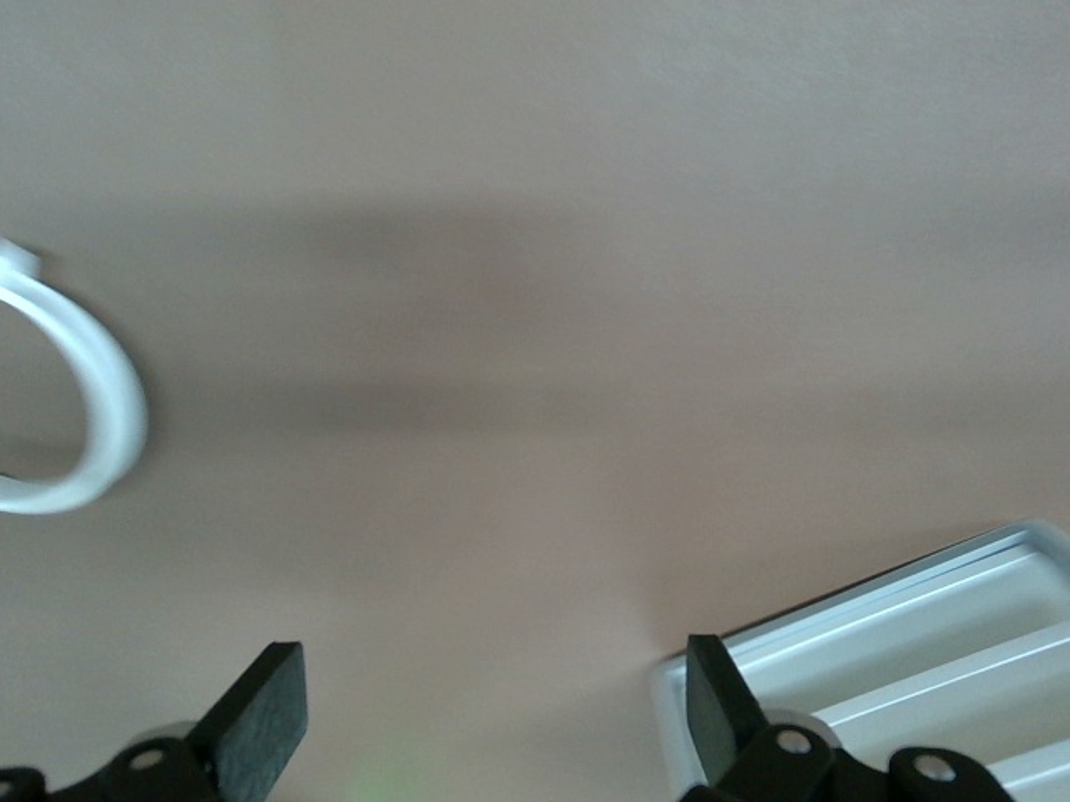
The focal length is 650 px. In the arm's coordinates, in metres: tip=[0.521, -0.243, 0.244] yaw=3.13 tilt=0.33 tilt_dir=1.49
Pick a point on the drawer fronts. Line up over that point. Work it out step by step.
Drawer fronts: pixel (935, 644)
Where the gripper would land: (530, 344)
Gap right in the image ≈ 0.263 m
Gap up in the image ≈ -0.195 m
Image right, in the arm's axes = (cos(yaw), sin(yaw)) = (cos(3.13), sin(3.13)) = (-1.000, 0.012)
Image up, in the arm's axes = (-sin(yaw), cos(yaw)) = (-0.012, -1.000)
Move = gap right × image right + gap up × image up = 0.263 × (-1.000, 0.012) + (-0.195) × (-0.012, -1.000) = (-0.261, 0.198) m
Target = tip + move = (0.521, -0.243) + (-0.261, 0.198) = (0.260, -0.045) m
Distance to move = √((-0.261)² + 0.198²) = 0.328 m
Lined up to begin with (within 0.02 m)? 0.328 ≥ 0.02, so no
